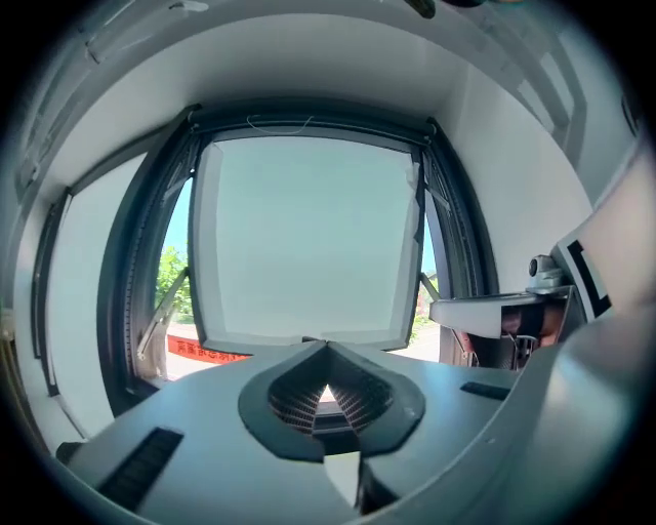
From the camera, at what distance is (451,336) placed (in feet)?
1.27

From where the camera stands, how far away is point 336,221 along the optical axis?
495mm

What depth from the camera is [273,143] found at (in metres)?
0.44

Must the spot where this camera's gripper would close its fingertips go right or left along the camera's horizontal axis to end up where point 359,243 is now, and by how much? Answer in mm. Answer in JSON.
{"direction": "right", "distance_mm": 94}

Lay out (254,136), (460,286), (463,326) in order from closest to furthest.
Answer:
(463,326), (460,286), (254,136)

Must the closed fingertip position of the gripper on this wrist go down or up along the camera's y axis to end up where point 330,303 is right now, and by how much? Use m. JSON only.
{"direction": "down", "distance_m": 0.087}

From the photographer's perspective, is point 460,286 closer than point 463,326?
No

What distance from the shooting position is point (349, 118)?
1.184 ft

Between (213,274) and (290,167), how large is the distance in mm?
444

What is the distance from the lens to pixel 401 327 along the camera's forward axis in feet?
1.83

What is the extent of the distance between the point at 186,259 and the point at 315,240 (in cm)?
43.3

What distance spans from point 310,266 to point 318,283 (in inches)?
2.53

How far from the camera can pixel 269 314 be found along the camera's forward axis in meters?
0.50

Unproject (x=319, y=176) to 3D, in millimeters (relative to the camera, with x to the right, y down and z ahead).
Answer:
(-31, -284, 475)

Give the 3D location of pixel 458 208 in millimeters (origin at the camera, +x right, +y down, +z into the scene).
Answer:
(352, -145, 335)

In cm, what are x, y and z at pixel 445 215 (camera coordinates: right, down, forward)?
(36.6, -14.5, 40.8)

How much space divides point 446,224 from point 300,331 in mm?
602

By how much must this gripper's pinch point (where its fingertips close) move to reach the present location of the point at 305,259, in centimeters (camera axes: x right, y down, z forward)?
(-8.2, -6.0, 38.5)

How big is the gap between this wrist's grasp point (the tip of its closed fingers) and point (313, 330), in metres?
0.46

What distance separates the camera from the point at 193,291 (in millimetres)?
420

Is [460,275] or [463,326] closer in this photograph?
[463,326]

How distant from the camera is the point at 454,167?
0.36m

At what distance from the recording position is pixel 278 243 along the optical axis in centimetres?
47.9

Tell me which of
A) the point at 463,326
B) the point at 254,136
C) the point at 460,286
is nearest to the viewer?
the point at 463,326

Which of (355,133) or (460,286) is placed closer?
(460,286)

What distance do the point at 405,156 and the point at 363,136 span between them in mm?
186

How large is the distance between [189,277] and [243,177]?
377 millimetres
